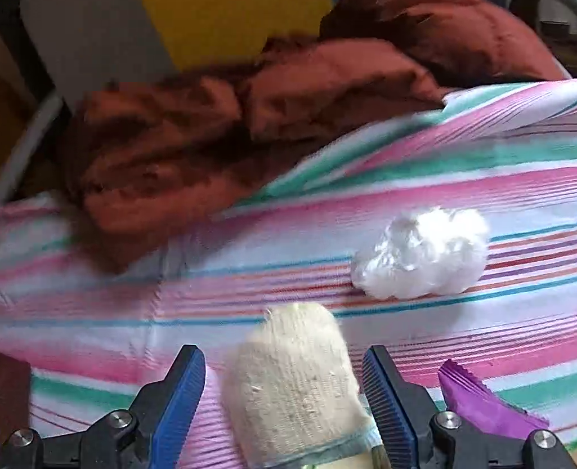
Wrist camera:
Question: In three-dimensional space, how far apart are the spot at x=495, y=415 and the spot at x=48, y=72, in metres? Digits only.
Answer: 1.110

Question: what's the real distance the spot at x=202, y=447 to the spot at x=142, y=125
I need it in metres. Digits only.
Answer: 0.203

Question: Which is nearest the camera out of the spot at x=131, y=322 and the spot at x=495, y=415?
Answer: spot at x=495, y=415

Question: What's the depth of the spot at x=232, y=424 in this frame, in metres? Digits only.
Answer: 0.120

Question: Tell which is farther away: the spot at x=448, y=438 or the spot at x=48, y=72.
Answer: spot at x=48, y=72

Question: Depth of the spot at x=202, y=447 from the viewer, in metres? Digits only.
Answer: 0.113

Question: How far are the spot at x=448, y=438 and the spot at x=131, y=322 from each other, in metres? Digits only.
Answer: 0.200

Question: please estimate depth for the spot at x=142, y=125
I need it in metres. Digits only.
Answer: 0.218

